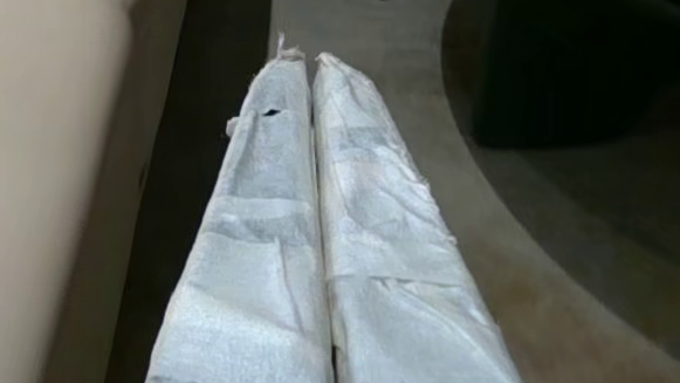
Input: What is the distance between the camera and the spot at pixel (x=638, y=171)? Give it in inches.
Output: 44.0 inches or so.
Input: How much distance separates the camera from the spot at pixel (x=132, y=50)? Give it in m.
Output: The depth is 0.526 meters.
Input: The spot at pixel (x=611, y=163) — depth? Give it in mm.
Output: That's 1124 millimeters.
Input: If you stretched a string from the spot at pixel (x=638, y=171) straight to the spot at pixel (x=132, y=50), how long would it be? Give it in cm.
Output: About 81.7 centimeters apart.
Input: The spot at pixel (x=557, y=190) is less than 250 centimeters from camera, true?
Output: yes
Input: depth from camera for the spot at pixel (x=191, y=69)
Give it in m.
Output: Somewhere near 1.106 meters.
